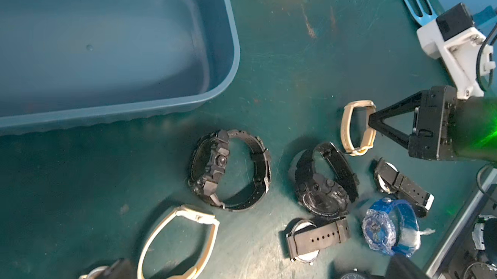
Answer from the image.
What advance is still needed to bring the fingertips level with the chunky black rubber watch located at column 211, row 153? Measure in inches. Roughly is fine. 5in in the pointing direction.
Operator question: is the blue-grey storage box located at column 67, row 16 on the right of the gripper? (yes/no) No.
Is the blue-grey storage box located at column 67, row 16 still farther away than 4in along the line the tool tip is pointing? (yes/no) Yes.
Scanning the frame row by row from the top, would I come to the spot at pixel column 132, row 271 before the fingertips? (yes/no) No.
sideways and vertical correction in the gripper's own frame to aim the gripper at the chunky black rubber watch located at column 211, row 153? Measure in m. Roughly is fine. The gripper should go 0.04m left and 0.04m down.
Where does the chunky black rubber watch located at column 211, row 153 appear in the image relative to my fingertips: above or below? The chunky black rubber watch located at column 211, row 153 appears above the fingertips in the image.
